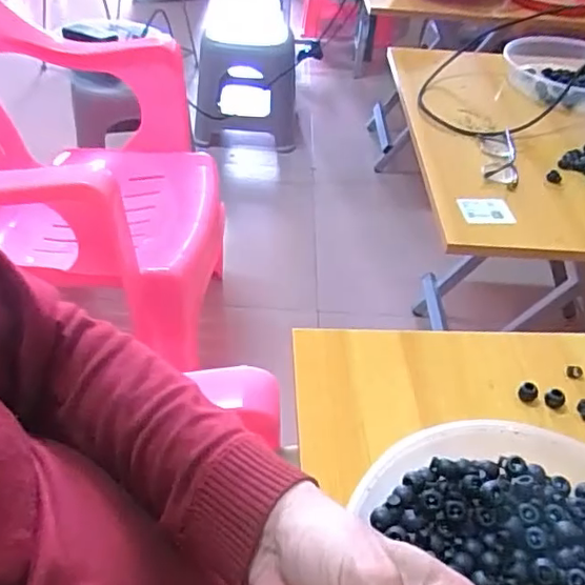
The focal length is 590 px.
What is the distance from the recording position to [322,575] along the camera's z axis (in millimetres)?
246

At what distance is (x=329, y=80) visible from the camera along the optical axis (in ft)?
7.638

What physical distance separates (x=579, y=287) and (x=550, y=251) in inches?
12.38

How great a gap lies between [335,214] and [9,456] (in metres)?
1.439

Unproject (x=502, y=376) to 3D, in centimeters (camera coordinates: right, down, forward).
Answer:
(17.9, 7.1, 50.2)

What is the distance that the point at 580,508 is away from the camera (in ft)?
1.282

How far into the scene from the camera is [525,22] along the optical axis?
1492 mm

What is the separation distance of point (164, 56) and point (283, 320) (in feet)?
1.869

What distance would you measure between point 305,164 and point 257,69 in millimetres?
337

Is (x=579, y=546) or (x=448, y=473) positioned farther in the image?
(x=448, y=473)

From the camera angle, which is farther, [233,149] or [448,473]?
[233,149]

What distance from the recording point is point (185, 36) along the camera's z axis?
2259mm

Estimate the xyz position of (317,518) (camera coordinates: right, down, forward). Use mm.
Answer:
(12, 106, 275)

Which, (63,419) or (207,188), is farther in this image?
(207,188)

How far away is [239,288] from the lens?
5.114 ft

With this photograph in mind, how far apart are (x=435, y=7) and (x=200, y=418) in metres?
1.277

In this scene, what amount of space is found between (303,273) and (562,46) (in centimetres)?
81.2

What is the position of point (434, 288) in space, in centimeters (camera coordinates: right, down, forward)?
(30.1, -0.8, 125.2)

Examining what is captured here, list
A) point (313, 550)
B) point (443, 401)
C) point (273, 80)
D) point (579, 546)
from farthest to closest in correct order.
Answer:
point (273, 80) > point (443, 401) > point (579, 546) > point (313, 550)

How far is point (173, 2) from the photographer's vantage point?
2.569 metres

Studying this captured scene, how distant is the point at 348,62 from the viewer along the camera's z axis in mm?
2351

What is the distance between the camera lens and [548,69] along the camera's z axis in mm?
1008

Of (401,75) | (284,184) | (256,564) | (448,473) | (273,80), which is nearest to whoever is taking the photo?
(256,564)
